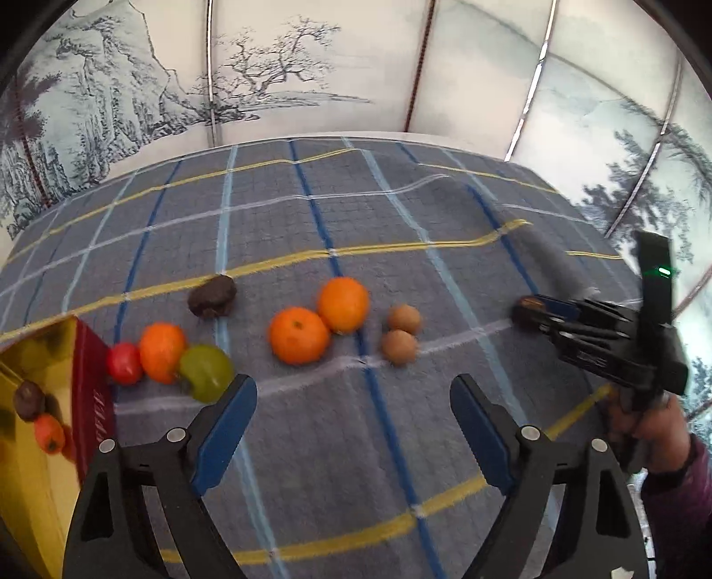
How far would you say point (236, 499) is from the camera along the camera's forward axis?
0.393 feet

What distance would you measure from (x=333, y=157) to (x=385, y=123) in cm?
35.0

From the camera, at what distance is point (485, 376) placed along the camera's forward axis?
18.9cm

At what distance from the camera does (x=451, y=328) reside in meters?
0.21

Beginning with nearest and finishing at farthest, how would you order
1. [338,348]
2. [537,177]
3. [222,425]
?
1. [222,425]
2. [338,348]
3. [537,177]

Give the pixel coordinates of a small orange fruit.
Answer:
(50, 433)

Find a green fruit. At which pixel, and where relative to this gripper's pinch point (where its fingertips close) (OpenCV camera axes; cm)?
(205, 372), offset (-8.5, 0.5, 0.7)

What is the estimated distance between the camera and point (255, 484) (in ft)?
0.42

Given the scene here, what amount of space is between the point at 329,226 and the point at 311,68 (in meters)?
0.47

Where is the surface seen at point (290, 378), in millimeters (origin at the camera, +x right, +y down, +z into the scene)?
(-42, 50, 173)

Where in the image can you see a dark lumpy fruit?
[211,295]

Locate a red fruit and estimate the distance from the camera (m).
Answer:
[124, 363], 0.136 m

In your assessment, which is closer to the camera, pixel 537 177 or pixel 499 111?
pixel 537 177

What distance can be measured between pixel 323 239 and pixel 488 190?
0.32 metres

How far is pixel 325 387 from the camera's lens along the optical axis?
17.1 cm

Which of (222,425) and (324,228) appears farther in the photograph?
(324,228)

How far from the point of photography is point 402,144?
18.25 inches

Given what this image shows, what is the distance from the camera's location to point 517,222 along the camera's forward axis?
10.80 inches

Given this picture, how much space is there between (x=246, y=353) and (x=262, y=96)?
1.889ft

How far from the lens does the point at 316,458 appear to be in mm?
143

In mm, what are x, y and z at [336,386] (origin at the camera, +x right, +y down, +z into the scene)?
(-11, 54, 172)
